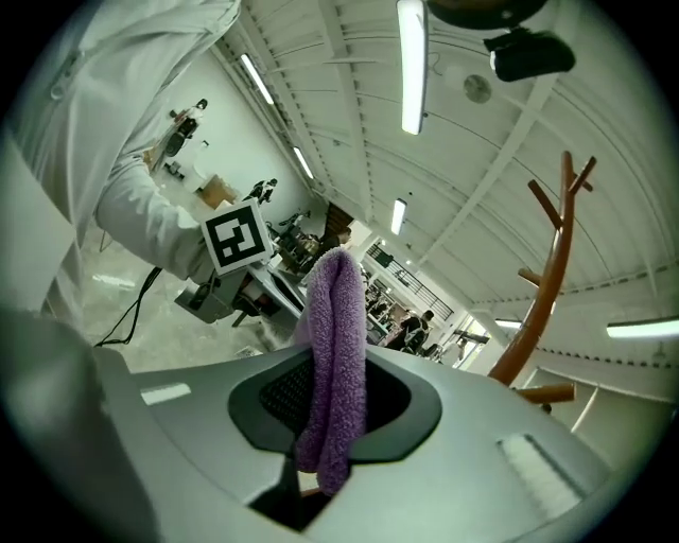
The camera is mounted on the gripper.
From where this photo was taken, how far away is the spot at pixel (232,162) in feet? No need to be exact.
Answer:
Roughly 11 ft.
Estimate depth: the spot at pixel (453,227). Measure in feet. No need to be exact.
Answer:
Roughly 7 ft.
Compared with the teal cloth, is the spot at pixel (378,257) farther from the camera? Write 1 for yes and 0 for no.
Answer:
Not in view.
